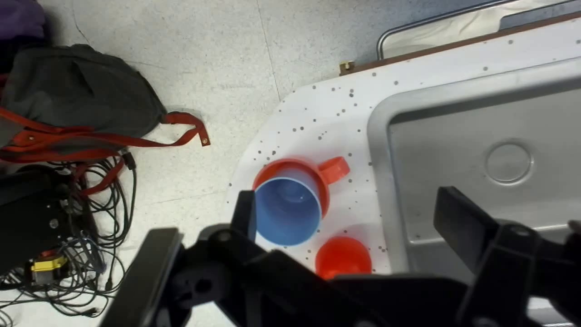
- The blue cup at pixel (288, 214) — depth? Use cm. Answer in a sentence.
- The blue cup at pixel (288, 214) is at a depth of 23.1 centimeters.
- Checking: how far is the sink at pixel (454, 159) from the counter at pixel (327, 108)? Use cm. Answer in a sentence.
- A straight line from the sink at pixel (454, 159) to the counter at pixel (327, 108) would be 14.7 centimeters long.
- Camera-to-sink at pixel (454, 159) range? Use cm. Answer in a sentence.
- Measured from the camera, the sink at pixel (454, 159) is 32.1 centimeters away.
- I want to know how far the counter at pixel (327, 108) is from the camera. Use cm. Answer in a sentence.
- The camera sees the counter at pixel (327, 108) at a depth of 26.2 centimeters.
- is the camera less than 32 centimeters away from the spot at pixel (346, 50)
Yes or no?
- No
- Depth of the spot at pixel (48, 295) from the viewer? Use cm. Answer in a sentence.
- The camera is separated from the spot at pixel (48, 295) by 113.1 centimeters.
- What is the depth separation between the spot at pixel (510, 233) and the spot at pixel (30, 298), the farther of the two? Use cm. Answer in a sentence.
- Relative to the spot at pixel (510, 233), the spot at pixel (30, 298) is further back by 103.8 centimeters.
